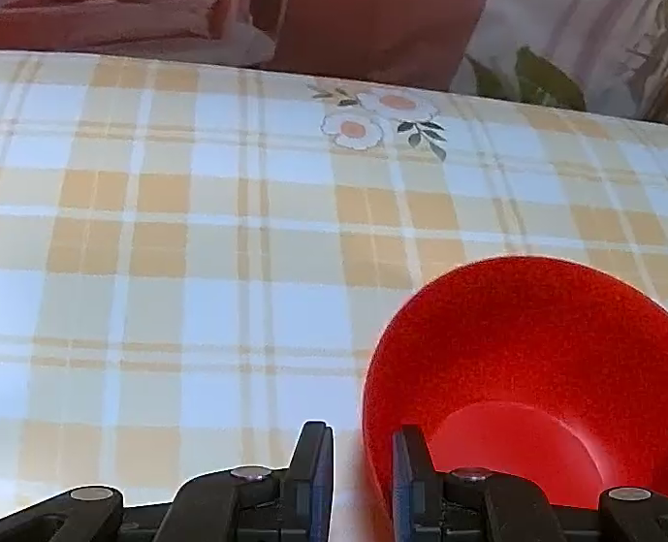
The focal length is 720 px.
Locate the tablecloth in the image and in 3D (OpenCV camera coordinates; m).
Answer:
[4, 273], at (-0.116, 0.001, 0.237)

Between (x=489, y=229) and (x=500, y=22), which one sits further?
(x=500, y=22)

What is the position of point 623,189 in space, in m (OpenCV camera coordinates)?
(0.140, -0.039, 0.331)

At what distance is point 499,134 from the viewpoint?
0.34 metres

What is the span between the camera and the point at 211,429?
0.22 metres

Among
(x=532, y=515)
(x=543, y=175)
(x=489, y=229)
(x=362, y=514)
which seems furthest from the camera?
(x=543, y=175)

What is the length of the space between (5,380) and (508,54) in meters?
0.34

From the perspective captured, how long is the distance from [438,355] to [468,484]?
109mm

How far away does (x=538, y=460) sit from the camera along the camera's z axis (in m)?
0.22

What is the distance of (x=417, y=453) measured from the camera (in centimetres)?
12.9

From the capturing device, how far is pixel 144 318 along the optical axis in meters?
0.24

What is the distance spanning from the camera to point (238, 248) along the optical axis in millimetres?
264

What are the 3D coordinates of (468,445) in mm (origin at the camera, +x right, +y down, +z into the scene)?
(42, 54, 219)

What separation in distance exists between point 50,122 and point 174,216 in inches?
2.98

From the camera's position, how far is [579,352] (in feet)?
0.72

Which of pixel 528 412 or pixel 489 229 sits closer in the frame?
pixel 528 412

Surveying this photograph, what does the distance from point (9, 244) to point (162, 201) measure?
6.1 cm

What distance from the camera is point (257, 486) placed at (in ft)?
0.34
